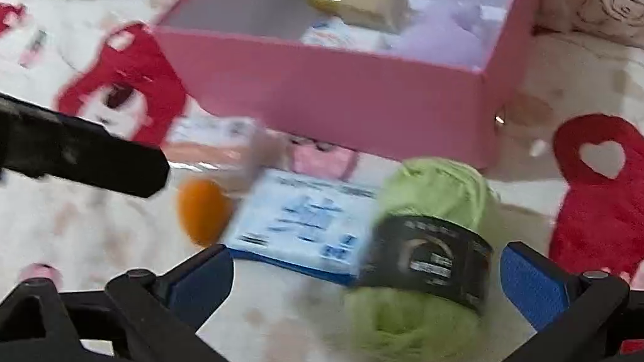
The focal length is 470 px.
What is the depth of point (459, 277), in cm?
22.1
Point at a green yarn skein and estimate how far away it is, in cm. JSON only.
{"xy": [404, 328], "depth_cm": 20.9}
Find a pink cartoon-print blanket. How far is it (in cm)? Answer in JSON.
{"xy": [635, 166], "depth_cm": 28.9}
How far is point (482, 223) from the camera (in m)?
0.242
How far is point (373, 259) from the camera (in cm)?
23.4
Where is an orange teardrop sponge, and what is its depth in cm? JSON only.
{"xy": [205, 209], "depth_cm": 32.6}
